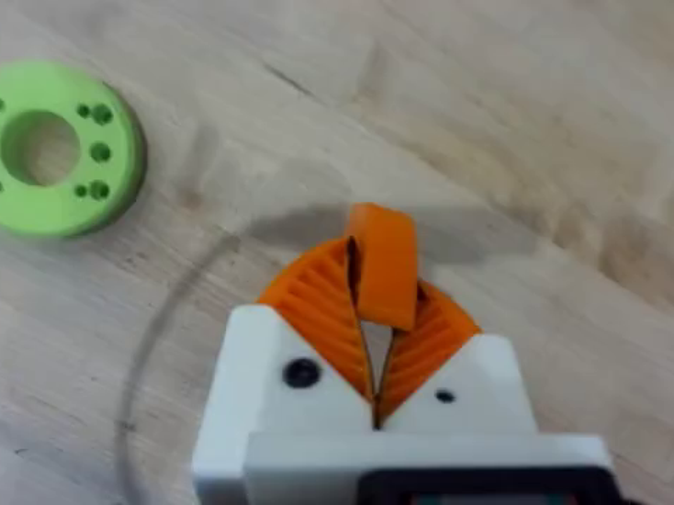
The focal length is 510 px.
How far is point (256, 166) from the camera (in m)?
0.288
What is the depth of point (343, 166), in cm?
29.5
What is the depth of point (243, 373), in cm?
13.4
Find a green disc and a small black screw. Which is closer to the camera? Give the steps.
Green disc: at (31, 90), depth ~ 25.3 cm
Small black screw: at (302, 369), depth ~ 13.5 cm
Comparison: 13.5 < 25.3
Closer: small black screw
